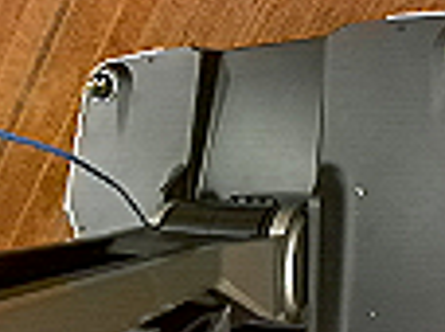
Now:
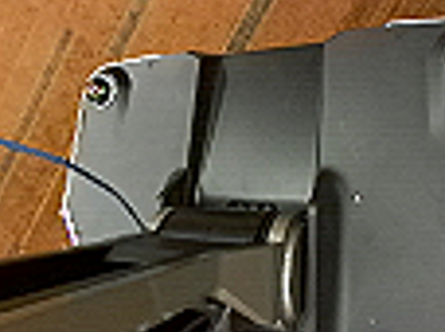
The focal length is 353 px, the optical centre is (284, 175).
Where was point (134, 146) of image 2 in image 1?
[136, 141]
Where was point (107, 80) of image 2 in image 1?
[108, 75]
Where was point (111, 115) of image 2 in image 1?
[112, 110]
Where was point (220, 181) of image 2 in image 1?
[222, 175]
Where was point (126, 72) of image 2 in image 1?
[127, 67]
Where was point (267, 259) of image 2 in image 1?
[270, 252]
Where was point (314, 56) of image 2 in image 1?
[315, 51]
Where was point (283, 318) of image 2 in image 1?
[286, 310]
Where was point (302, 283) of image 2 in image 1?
[305, 276]
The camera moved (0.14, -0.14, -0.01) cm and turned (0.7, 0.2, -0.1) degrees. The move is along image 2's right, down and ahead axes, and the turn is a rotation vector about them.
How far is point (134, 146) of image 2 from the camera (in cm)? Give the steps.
In image 1: (136, 141)
Lens distortion: small
With the camera's turn undone = (136, 141) rotated by (-0.7, -0.2, 0.1) degrees = (135, 145)
Disparity in x = 135 - 134 = 1 px, too small to triangulate
Depth by eye ~ 53.9 cm
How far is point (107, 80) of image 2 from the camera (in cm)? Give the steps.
In image 1: (108, 75)
Lens distortion: small
With the camera's turn undone = (108, 75) rotated by (-0.7, -0.2, 0.1) degrees = (107, 79)
Disparity in y = 79 - 80 = -1 px, too small to triangulate
Depth by eye ~ 55.9 cm
